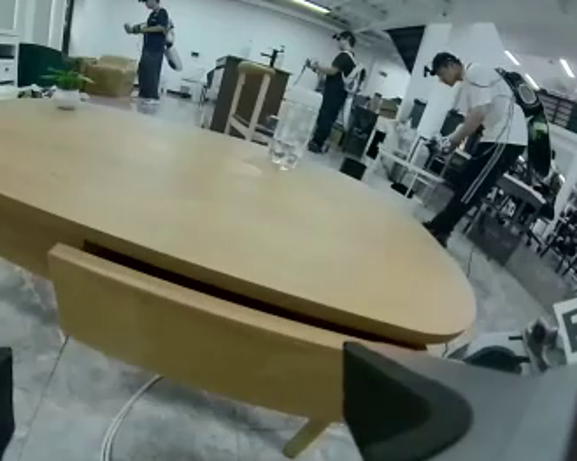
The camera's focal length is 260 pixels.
- measured distance pixel <49, 2> to pixel <102, 384> (cm): 520.9
- proximity winner pixel <314, 425> vs pixel <49, 2>: pixel <314, 425>
- measured distance pixel <85, 241> to pixel <430, 249> (cm): 47.1
